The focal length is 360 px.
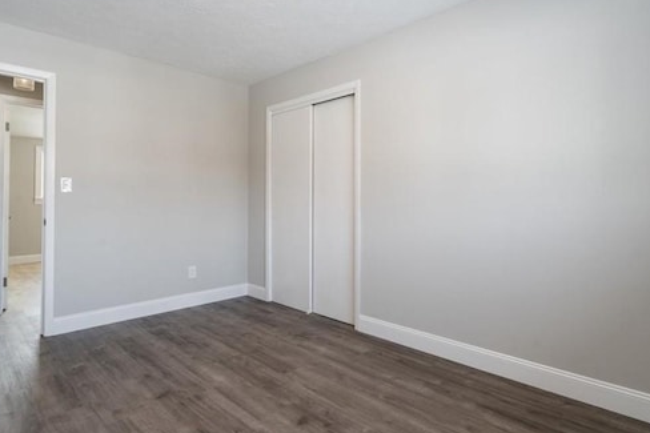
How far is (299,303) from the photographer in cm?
398

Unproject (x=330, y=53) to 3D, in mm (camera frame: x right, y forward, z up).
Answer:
(60, 3512, 1576)

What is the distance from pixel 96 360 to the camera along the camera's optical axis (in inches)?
106

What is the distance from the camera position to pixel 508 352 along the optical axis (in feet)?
7.92

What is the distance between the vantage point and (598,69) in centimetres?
203

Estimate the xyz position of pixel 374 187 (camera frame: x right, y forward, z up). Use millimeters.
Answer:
(438, 3171, 256)

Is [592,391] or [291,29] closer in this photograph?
[592,391]

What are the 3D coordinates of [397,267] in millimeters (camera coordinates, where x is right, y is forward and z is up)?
(608, 3034, -423)

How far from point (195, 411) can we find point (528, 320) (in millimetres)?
2091

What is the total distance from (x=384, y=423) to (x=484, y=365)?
986 millimetres

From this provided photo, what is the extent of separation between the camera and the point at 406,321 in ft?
9.77

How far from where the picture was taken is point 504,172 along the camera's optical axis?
2418 millimetres

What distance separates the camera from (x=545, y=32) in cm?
223

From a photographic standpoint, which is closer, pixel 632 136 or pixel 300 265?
pixel 632 136

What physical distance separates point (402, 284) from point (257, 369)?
1.30 metres

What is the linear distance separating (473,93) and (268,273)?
290 centimetres

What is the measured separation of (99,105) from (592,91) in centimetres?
392

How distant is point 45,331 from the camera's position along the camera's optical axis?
3.17 m

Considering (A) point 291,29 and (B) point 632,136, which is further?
(A) point 291,29

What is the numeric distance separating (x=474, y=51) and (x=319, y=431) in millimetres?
2596

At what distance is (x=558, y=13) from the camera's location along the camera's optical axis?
7.15 ft

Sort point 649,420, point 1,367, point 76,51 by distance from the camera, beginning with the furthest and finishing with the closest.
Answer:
point 76,51 > point 1,367 > point 649,420

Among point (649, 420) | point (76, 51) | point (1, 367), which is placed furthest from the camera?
point (76, 51)
